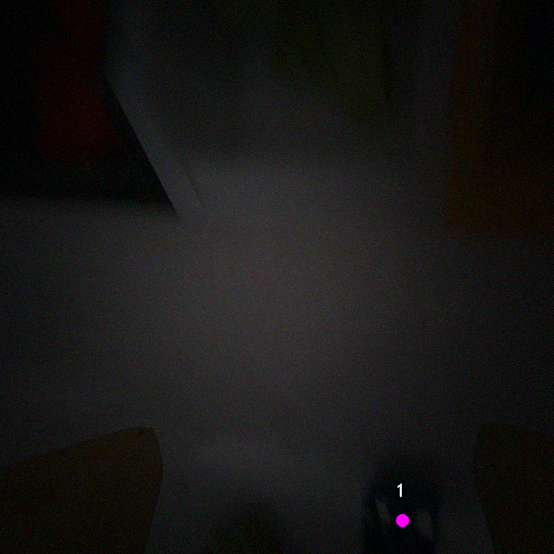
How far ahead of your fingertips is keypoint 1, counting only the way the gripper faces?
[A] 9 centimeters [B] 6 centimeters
[B] 6 centimeters
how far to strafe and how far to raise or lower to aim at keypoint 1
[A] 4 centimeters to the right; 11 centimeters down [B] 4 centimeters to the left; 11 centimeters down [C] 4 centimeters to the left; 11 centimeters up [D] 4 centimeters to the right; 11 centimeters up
[A] 4 centimeters to the right; 11 centimeters down
